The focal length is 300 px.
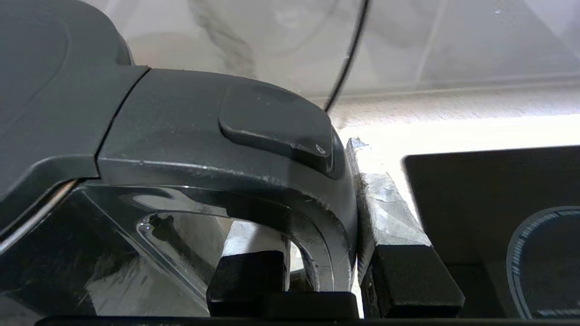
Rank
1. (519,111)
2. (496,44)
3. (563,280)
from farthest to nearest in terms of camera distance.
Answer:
1. (519,111)
2. (496,44)
3. (563,280)

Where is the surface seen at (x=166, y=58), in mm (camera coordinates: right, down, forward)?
(-141, -122, 329)

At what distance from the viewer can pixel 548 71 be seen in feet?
1.17

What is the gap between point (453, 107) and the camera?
38.7cm

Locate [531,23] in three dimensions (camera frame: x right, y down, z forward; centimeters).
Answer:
(25.4, -15.1, 30.7)

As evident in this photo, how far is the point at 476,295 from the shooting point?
0.27 m

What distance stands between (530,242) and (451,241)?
0.257ft

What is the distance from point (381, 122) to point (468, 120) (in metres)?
0.12

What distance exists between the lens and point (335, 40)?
31.7cm

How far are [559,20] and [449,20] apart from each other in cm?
11.7

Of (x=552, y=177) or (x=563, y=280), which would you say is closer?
(x=563, y=280)

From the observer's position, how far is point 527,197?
33.0 cm

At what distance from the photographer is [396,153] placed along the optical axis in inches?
14.87

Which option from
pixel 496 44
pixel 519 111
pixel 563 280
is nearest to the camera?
pixel 563 280

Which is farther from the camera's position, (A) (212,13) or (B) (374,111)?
(B) (374,111)

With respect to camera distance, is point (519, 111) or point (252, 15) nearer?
point (252, 15)

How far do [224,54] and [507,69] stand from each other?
1.104 feet

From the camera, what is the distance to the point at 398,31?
0.31 metres

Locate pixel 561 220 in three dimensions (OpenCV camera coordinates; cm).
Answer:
(29.0, 5.9, 31.1)

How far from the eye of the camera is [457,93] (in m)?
0.38

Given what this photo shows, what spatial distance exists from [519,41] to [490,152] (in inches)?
5.11

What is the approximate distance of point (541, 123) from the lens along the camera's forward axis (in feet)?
1.28

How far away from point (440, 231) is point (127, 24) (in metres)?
0.39
